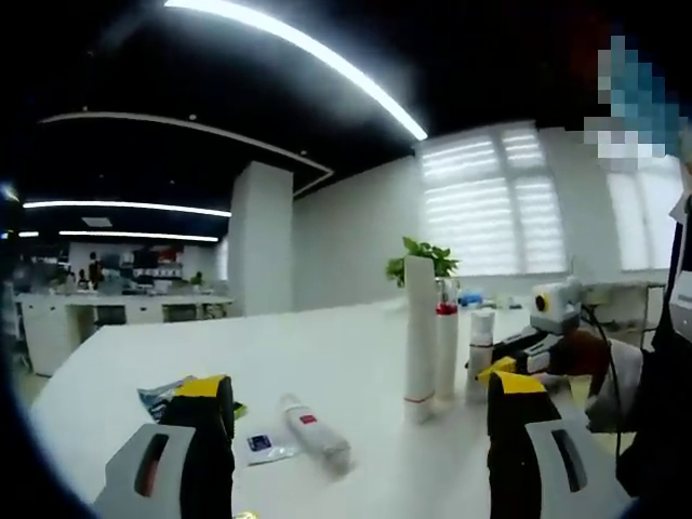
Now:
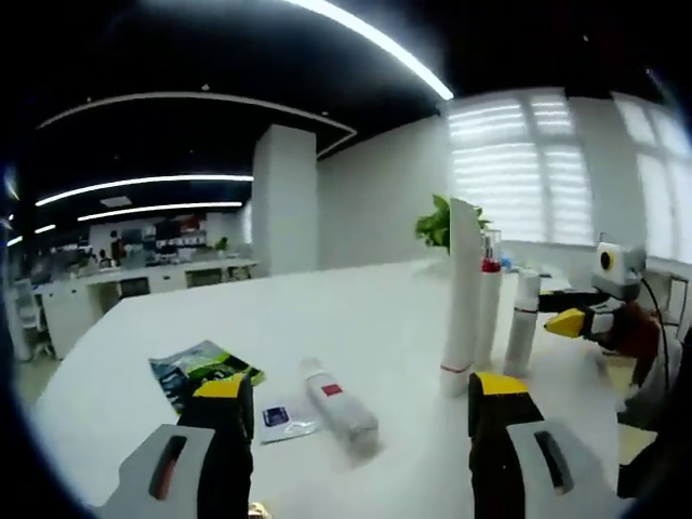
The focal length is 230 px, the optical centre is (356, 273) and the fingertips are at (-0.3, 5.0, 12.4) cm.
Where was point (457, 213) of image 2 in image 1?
[413, 267]
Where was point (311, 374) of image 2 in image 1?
[290, 407]
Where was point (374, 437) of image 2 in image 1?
[346, 457]
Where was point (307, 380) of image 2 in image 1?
[286, 412]
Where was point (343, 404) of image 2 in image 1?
[318, 430]
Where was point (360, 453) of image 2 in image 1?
[335, 471]
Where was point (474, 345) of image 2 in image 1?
[432, 378]
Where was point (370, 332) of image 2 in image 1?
[342, 370]
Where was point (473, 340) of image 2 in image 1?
[431, 374]
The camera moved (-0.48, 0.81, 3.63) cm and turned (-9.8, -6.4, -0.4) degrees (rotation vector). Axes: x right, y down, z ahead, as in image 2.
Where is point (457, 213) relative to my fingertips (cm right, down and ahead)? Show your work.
Match in image 1: (413, 267)
Lens distortion: too large to triangulate
Depth by eye ≈ 17.3 cm
Right of the camera ≈ 8.4 cm
Down from the camera ≈ -5.0 cm
Offset = (right, down, depth) − fingertips = (8.4, -5.0, 17.3) − (-0.3, 5.0, 12.4) = (8.7, -10.0, 4.9) cm
Between the fingers? no
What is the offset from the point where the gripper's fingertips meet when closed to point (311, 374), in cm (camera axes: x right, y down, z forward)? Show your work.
Match in image 1: (290, 407)
Lens distortion: too large to triangulate
Depth by eye ≈ 20.9 cm
Right of the camera ≈ -4.5 cm
Down from the camera ≈ 10.0 cm
Offset = (right, down, depth) − fingertips = (-4.5, 10.0, 20.9) − (-0.3, 5.0, 12.4) = (-4.2, 5.0, 8.5) cm
Between the fingers? no
